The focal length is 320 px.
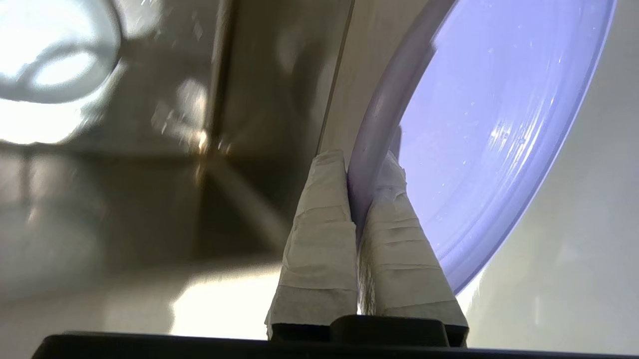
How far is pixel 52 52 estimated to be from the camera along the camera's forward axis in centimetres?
30.0

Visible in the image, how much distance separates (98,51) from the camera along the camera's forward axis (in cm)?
31.7
